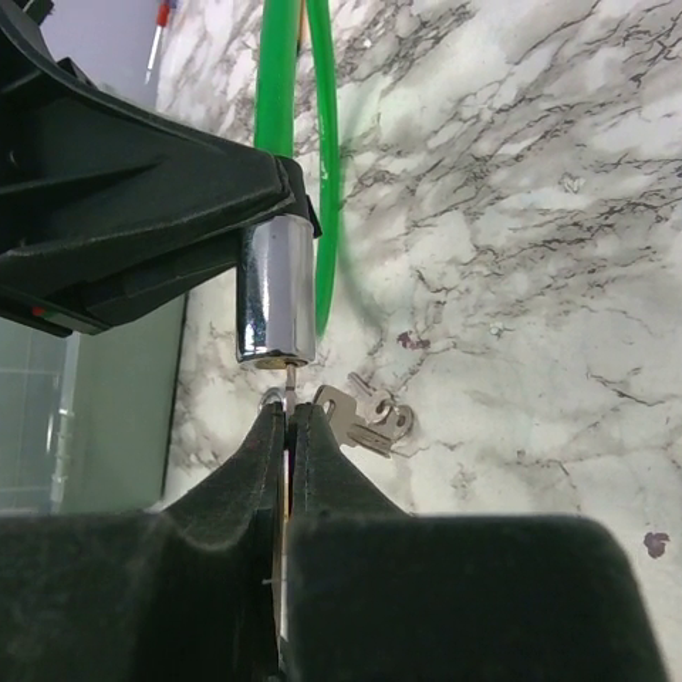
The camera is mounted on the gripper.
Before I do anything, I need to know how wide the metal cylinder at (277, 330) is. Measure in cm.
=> My estimate is 2.0 cm.
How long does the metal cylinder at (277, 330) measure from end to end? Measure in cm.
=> About 4.0 cm.
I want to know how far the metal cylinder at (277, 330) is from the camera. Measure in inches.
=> 5.7 in, roughly.
